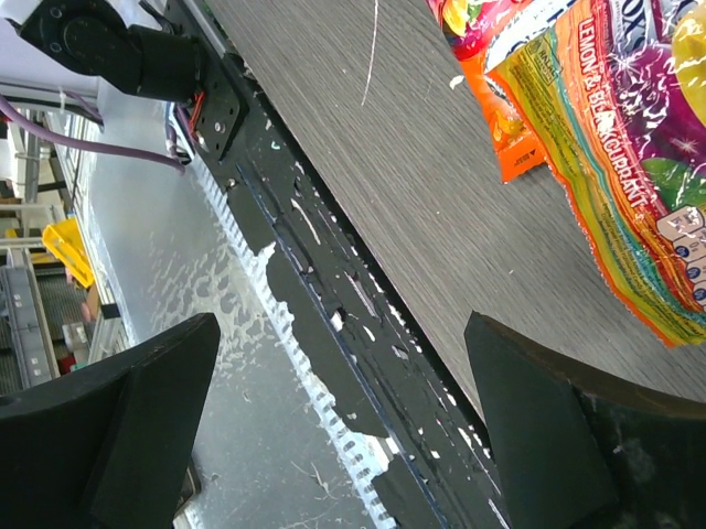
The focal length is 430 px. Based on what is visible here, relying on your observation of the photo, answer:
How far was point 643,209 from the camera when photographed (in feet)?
0.483

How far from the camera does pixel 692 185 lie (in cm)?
13.6

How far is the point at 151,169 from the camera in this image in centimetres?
55.9

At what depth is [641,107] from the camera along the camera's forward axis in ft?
0.463

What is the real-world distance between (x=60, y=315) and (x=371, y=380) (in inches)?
157.28

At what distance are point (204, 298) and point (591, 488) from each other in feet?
1.505

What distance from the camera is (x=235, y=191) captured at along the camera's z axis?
413mm

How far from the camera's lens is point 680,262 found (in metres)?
0.142

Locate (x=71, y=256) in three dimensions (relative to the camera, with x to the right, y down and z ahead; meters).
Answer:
(-1.909, -0.092, 2.971)

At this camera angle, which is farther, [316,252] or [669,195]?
[316,252]

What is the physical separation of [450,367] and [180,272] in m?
0.382

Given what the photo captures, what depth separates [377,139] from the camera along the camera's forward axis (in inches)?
11.10

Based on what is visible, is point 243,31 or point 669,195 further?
point 243,31

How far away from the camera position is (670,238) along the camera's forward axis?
143mm

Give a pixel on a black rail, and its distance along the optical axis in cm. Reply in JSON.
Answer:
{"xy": [331, 331], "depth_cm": 33.2}

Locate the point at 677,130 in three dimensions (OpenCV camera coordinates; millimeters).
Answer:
(105, -44, 136)

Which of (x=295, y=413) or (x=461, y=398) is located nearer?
(x=461, y=398)

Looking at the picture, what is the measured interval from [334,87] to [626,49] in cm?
20.1
